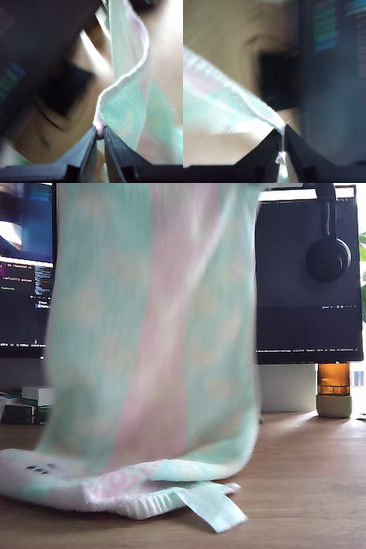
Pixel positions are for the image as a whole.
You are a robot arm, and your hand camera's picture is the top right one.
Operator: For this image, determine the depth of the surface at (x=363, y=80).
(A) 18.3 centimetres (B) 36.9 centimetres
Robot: B
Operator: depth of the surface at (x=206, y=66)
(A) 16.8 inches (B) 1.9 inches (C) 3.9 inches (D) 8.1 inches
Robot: A
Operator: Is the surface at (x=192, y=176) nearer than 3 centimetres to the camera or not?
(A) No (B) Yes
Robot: A
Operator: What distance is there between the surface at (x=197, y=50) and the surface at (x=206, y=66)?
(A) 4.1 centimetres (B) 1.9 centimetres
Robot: A
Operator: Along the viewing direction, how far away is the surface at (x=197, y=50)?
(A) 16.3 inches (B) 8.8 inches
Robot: A
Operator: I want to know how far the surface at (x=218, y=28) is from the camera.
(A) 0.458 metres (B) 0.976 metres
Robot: A
